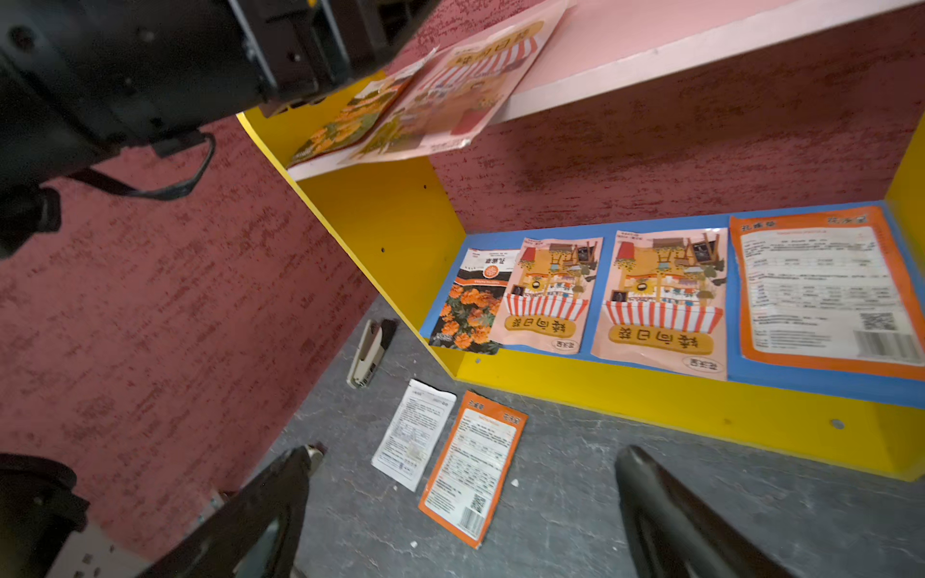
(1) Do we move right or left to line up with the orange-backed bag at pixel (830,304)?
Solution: right
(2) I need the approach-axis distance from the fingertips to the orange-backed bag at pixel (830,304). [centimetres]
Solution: 18.2 centimetres
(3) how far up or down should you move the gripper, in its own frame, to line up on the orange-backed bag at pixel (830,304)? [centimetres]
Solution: 5.3 centimetres down
